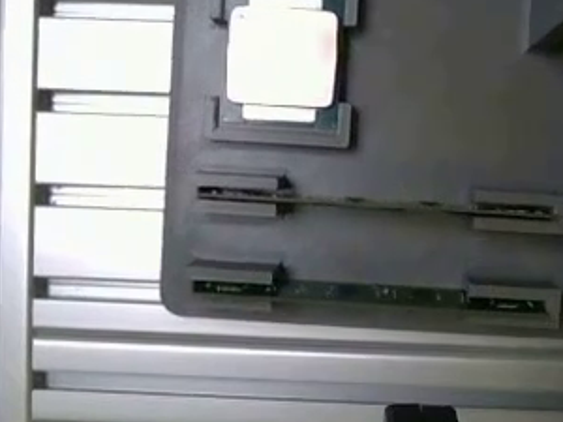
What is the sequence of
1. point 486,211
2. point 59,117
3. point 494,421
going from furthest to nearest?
point 59,117 → point 494,421 → point 486,211

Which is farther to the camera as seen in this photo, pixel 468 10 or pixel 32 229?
pixel 32 229

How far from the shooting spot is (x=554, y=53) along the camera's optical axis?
28.8 centimetres

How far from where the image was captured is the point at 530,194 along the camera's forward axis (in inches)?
10.73

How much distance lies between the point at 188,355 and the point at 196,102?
4.23 inches

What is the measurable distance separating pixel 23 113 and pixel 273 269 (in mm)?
129

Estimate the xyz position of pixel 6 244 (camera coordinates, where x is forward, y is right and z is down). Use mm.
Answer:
(330, -117, 15)

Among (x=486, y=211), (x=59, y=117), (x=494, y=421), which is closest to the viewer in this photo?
(x=486, y=211)

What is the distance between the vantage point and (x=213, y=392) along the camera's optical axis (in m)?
0.33

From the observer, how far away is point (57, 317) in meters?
0.33

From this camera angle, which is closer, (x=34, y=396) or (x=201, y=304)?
(x=201, y=304)

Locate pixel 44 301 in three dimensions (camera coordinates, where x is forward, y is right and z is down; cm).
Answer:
(32.9, -10.1, 3.9)

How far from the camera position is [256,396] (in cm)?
32.2

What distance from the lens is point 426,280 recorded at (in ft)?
0.98

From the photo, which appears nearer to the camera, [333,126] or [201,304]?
[333,126]

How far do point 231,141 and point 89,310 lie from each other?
0.319 ft

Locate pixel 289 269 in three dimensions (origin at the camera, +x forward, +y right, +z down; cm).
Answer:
(30.7, 0.4, 2.4)

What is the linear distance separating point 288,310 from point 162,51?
0.12 metres

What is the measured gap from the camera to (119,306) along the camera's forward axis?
1.067 ft

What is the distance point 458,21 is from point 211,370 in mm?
179

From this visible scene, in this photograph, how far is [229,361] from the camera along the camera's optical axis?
12.59 inches

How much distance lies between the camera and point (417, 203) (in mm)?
295
